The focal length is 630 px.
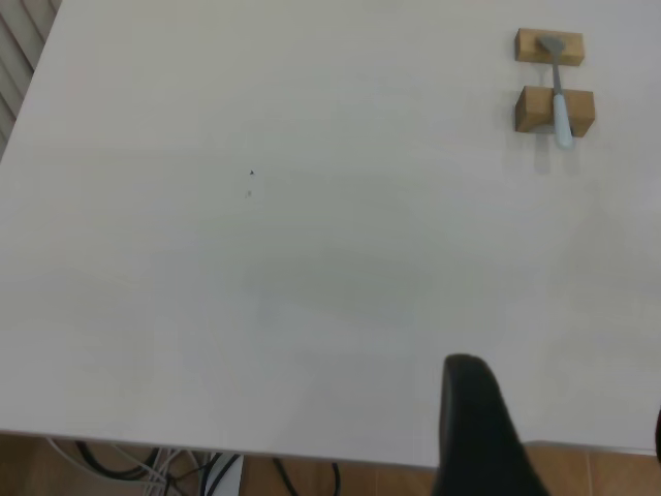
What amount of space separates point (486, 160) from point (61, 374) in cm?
39.8

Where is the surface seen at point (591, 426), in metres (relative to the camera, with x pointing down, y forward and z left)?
(0.125, 0.466, -0.185)

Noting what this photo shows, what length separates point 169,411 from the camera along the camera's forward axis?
18.27 inches

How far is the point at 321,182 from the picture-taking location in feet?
1.85

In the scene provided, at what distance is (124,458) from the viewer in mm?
1375

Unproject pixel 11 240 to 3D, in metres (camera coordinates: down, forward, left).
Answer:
(-0.013, 0.527, 0.268)

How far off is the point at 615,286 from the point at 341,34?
35.9cm

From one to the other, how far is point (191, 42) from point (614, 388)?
1.633 ft

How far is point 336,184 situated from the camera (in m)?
0.56

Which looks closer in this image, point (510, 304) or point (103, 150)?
point (510, 304)

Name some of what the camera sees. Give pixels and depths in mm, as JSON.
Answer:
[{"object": "spoon", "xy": [559, 102], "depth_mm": 564}]

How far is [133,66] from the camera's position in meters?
0.62

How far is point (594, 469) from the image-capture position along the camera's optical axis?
134.3 cm

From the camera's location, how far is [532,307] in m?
0.51

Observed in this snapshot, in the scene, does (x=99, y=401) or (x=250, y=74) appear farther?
(x=250, y=74)

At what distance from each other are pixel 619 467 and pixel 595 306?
3.294 feet

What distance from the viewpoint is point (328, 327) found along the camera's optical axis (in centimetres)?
49.8

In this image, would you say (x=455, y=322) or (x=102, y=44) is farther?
(x=102, y=44)
